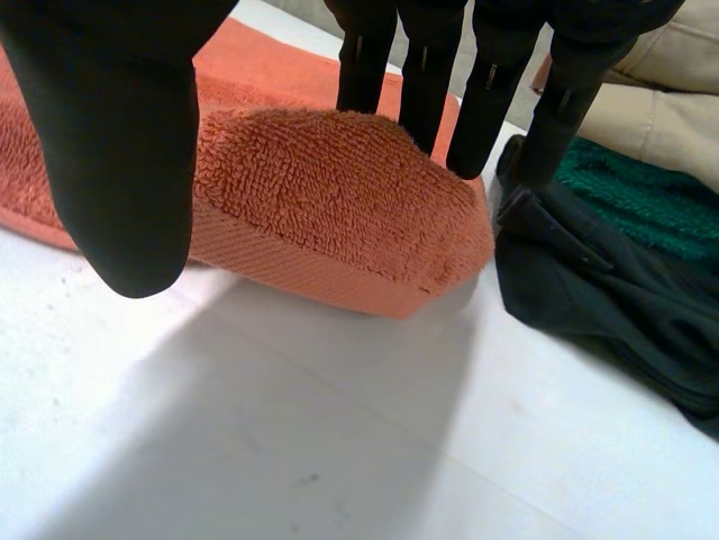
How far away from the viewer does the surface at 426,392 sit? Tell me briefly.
In this image, the depth of the surface at 426,392 is roughly 0.169 m.
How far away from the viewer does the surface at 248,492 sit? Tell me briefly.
In this image, the depth of the surface at 248,492 is roughly 0.119 m.
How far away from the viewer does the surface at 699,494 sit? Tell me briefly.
In this image, the depth of the surface at 699,494 is roughly 0.178 m.
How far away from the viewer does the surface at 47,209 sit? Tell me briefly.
In this image, the depth of the surface at 47,209 is roughly 0.159 m.
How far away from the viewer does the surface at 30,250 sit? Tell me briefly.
In this image, the depth of the surface at 30,250 is roughly 0.155 m.
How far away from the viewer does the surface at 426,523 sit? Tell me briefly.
In this image, the depth of the surface at 426,523 is roughly 0.130 m.
